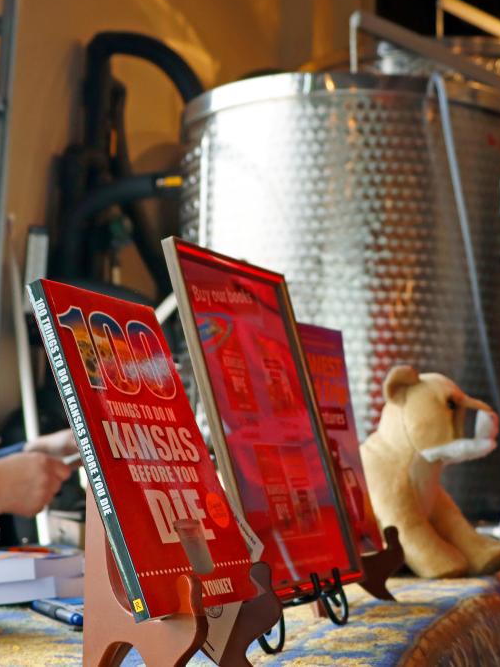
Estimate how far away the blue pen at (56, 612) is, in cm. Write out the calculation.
Edge pixels: (30, 603), (83, 624)
Physical span across the view ≈ 6.4 cm
Apparent span = √((83 - 30)² + (624 - 603)²) = 57 px
Focal length ≈ 1160 px
Distance = focal length × physical span / apparent span = 1160 × 6.4 / 57 = 130.2 cm
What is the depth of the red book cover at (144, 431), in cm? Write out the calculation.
Edge pixels: (71, 284), (178, 614)
Physical span across the view ≈ 28.7 cm
Apparent span = √((178 - 71)² + (614 - 284)²) = 347 px
Distance = focal length × physical span / apparent span = 1160 × 28.7 / 347 = 95.9 cm
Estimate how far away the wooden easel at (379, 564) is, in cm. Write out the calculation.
Edge pixels: (392, 526), (374, 597)
Physical span across the view ≈ 9.2 cm
Apparent span = √((392 - 374)² + (597 - 526)²) = 73 px
Distance = focal length × physical span / apparent span = 1160 × 9.2 / 73 = 146.2 cm
